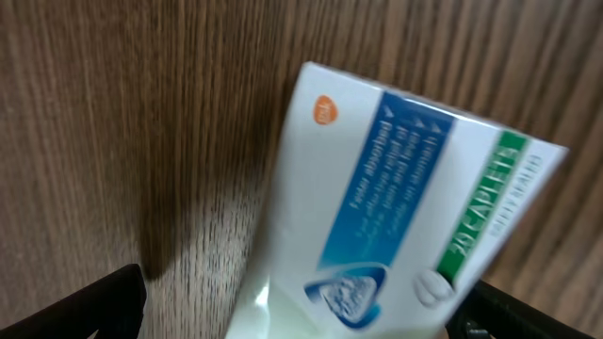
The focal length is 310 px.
* **tool tip to the white Panadol box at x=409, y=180:** 2.1 in
